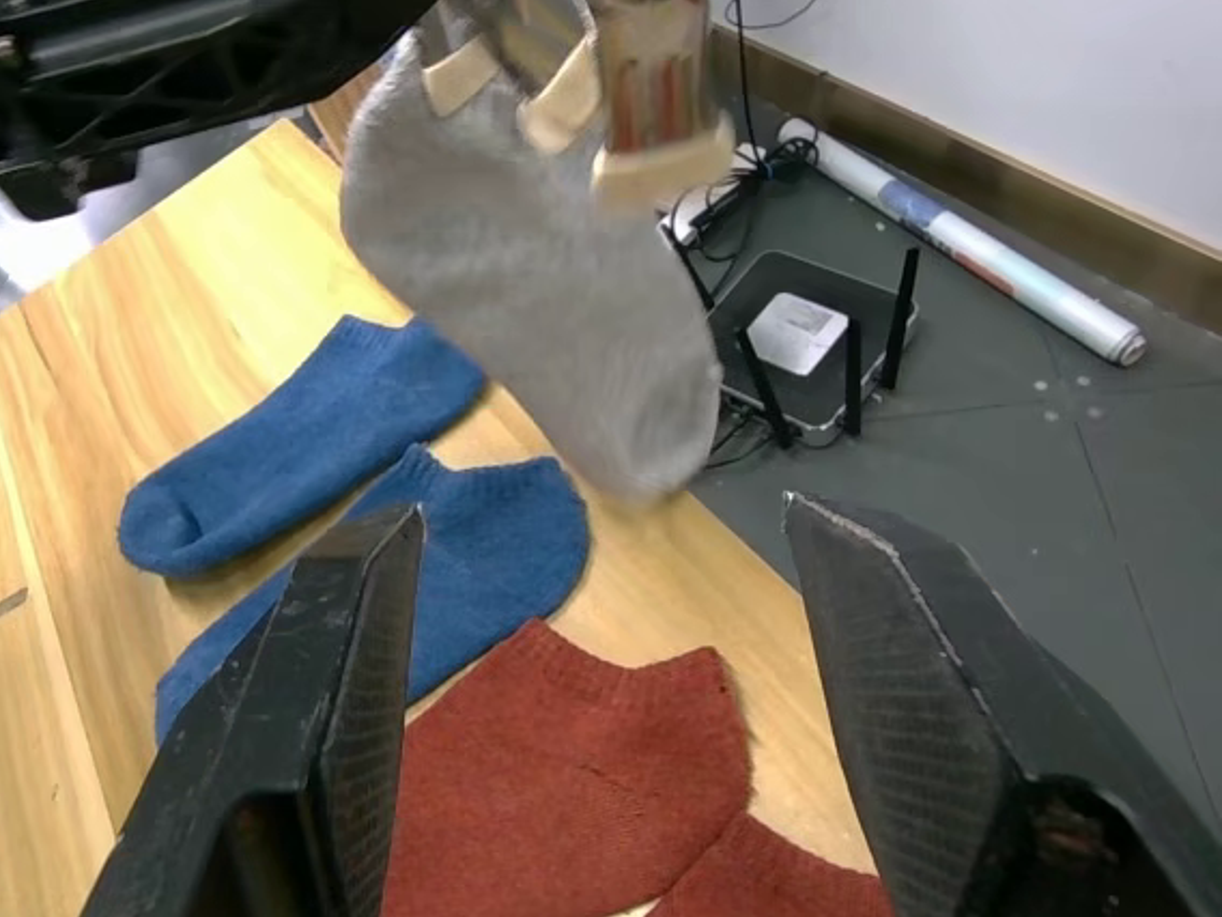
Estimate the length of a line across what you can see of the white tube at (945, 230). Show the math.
Actual size ≈ 53.6 cm
Endpoints: (783, 125), (1141, 356)
Size in pixels = √((1141 - 783)² + (356 - 125)²) = 426 px
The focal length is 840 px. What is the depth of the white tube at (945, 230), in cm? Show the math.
Distance = focal length · actual size / size in pixels = 840 · 53.6 / 426 = 105.7 cm
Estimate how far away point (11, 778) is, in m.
0.326
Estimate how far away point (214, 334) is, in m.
0.446
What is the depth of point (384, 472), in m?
0.358
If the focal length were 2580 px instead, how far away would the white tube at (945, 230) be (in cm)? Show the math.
Distance = focal length · actual size / size in pixels = 2580 · 53.6 / 426 = 324.6 cm
